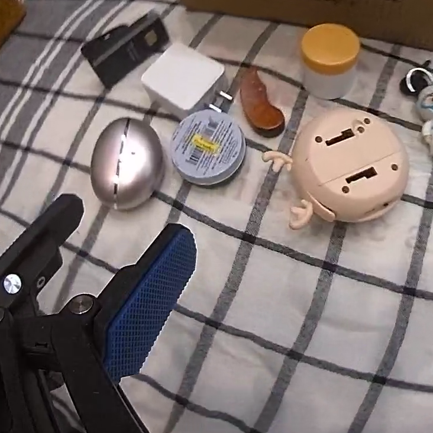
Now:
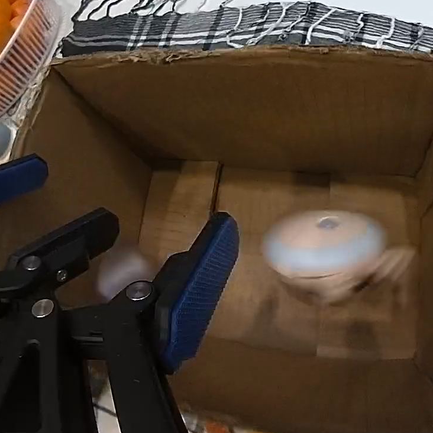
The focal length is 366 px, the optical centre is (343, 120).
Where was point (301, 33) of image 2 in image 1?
out of view
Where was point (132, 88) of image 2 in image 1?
out of view
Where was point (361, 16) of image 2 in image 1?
out of view
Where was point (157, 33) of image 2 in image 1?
out of view
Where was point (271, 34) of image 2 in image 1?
out of view
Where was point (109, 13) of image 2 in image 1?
out of view
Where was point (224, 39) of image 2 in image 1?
out of view
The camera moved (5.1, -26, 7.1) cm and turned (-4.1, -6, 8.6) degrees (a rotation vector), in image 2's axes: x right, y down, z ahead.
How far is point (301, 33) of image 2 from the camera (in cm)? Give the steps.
Same point in image 1: out of view, so can't triangulate
Depth ≈ 34.5 cm
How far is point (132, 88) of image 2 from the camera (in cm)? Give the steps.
Same point in image 1: out of view, so can't triangulate
Depth ≈ 18.2 cm
